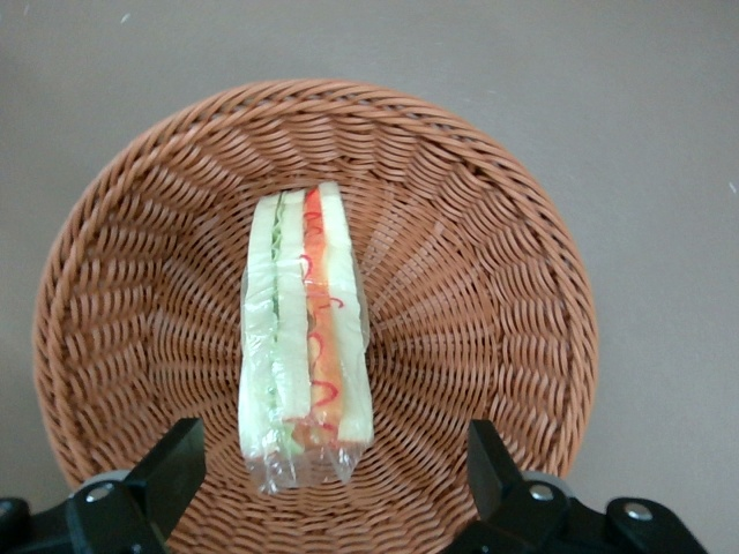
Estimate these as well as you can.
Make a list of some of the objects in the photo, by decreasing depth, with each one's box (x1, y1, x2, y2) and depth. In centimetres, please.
1. brown wicker basket: [35, 80, 597, 553], 27.2 cm
2. wrapped sandwich: [238, 182, 373, 493], 16.9 cm

